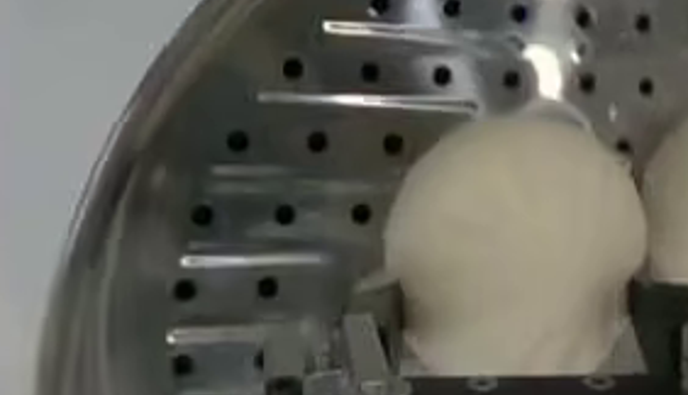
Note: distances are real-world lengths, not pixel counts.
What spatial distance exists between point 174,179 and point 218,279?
0.034 meters

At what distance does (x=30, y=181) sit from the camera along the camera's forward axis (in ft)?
1.310

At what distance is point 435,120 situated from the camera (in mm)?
265

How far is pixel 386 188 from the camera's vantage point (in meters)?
0.264

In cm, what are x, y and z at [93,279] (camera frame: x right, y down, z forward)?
(-5.5, 1.8, 19.8)

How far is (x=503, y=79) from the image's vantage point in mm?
269

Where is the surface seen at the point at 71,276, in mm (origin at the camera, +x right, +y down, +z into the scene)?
(-55, 16, 182)

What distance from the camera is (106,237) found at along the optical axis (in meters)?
0.191

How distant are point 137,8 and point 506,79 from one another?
20.4 cm

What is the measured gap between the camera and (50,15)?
0.391 metres

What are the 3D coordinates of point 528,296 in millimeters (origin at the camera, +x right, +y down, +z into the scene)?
(53, 28, 228)

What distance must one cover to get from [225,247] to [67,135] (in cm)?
17.5

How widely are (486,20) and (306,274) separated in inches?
4.00

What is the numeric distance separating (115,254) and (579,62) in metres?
0.161

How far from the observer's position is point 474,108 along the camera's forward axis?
267 millimetres

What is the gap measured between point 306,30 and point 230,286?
3.20 inches

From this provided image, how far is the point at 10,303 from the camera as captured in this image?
1.329 feet

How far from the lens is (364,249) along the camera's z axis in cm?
26.6
